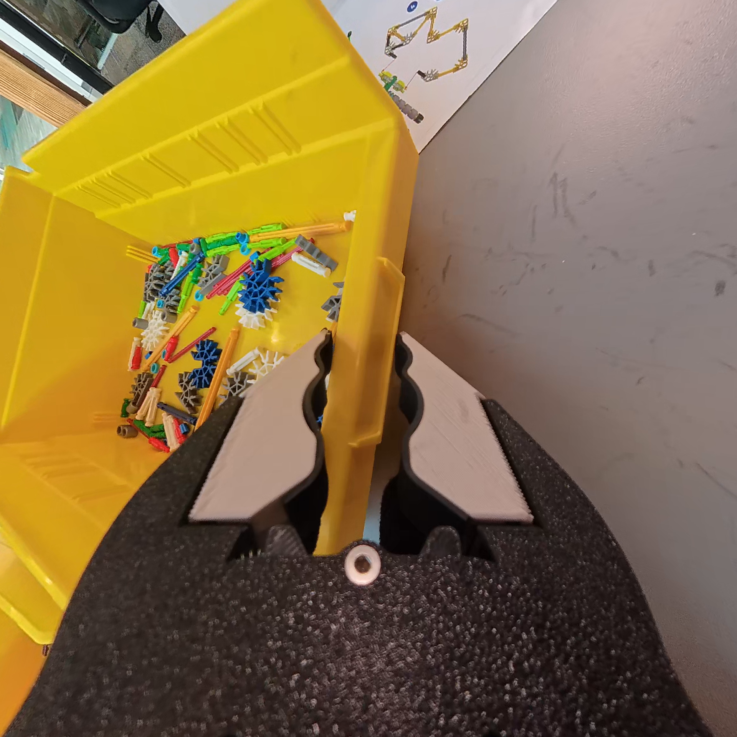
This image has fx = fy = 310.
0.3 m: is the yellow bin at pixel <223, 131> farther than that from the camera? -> nope
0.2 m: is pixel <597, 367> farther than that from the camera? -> nope
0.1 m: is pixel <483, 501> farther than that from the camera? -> nope
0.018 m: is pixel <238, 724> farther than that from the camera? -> yep
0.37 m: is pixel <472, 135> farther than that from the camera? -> nope
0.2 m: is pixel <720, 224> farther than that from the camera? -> nope
